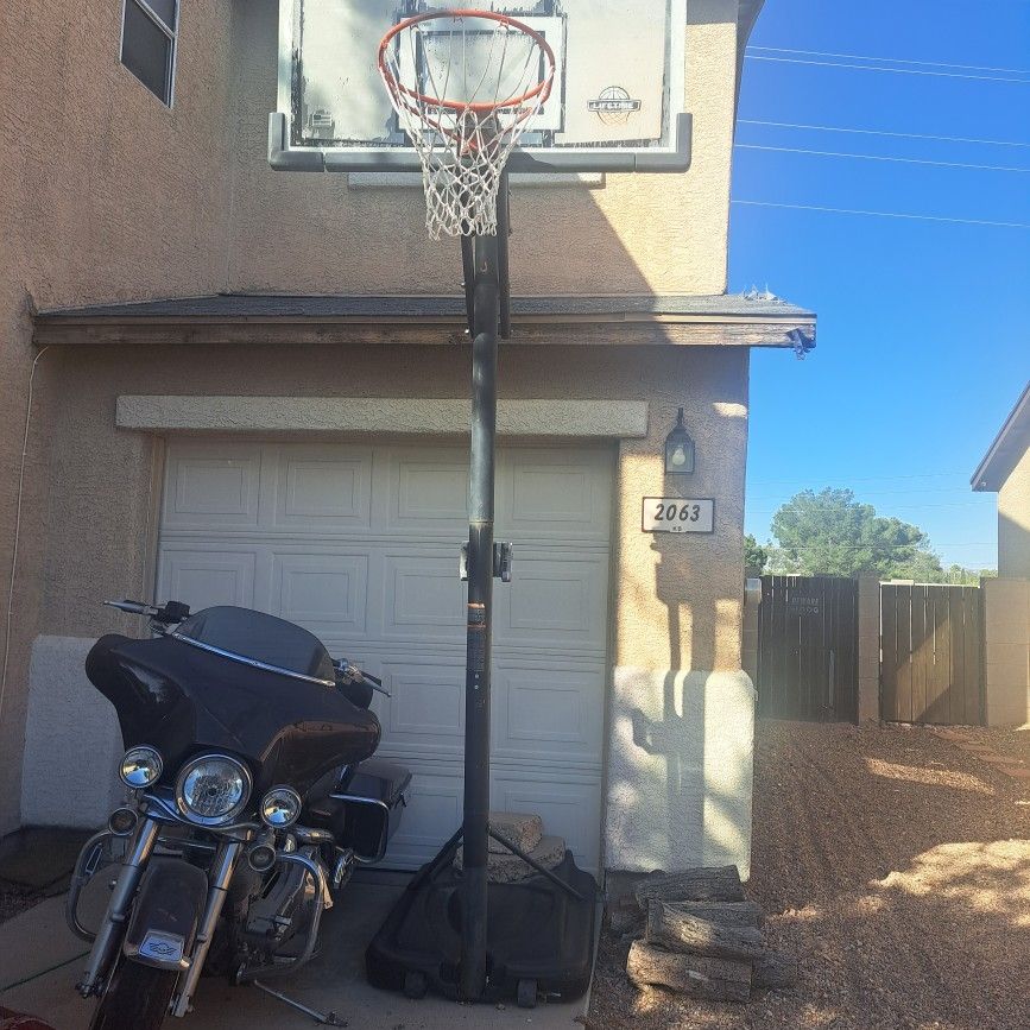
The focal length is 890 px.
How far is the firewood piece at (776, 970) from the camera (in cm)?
378.1
